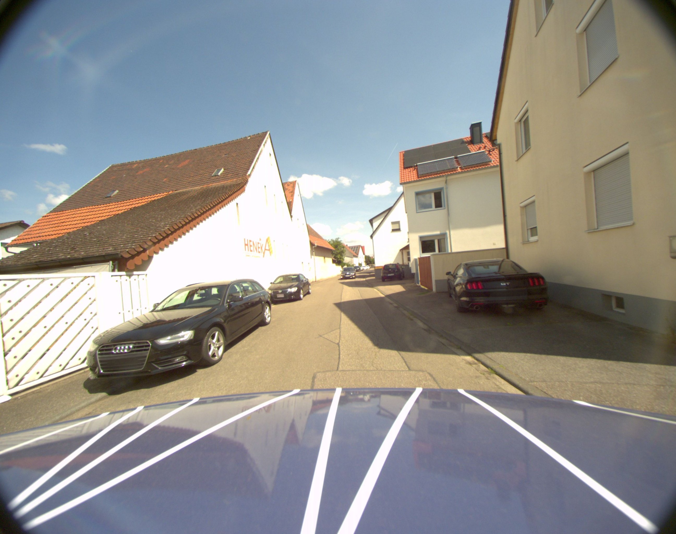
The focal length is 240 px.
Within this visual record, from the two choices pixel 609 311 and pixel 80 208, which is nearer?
pixel 609 311

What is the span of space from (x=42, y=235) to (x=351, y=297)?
16638mm

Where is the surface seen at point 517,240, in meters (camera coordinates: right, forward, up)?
(6.49, 8.64, 1.05)

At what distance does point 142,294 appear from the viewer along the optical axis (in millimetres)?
5557

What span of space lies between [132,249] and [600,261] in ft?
32.6

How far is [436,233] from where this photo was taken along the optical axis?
14.9 m

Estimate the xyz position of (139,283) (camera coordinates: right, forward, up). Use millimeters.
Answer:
(-4626, 5502, -308)

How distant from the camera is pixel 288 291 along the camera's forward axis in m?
11.6

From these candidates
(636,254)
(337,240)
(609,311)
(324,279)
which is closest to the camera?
(636,254)

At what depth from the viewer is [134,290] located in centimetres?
542

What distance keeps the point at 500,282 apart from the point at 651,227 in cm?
226

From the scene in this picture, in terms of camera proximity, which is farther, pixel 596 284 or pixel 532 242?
pixel 532 242

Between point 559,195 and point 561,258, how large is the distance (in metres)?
1.59

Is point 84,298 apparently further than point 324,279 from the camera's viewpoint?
No

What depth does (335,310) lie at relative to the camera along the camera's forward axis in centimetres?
882

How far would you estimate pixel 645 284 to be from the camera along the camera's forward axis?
12.6ft

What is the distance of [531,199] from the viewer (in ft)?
24.4

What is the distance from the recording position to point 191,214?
291 inches

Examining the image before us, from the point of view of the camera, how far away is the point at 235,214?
10.3m

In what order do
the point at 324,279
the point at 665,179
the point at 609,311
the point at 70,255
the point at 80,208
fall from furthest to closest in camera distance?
the point at 324,279, the point at 80,208, the point at 70,255, the point at 609,311, the point at 665,179

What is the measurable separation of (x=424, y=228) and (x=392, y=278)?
7.71 metres

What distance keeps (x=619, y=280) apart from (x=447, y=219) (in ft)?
35.7

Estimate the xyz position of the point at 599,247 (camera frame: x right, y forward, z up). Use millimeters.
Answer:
(5218, 4750, 447)
